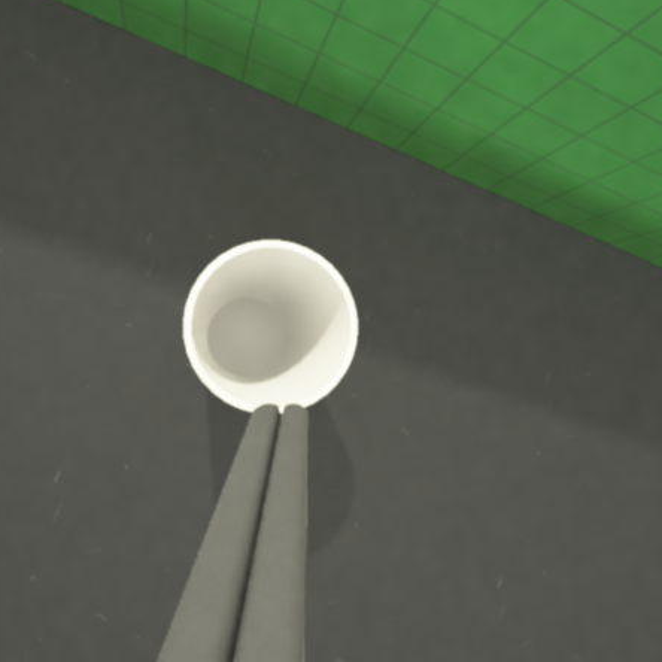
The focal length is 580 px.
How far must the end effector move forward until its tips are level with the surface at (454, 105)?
36.1 cm.
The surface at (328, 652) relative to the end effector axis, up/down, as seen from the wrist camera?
Down: 29.7 cm.
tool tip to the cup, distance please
27.4 cm.
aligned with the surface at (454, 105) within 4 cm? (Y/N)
N.
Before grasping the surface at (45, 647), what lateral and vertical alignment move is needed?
Left: 16.3 cm, then down: 24.9 cm.
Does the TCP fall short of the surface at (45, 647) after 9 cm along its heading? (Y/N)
Y.
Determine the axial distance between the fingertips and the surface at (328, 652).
15.2 cm.
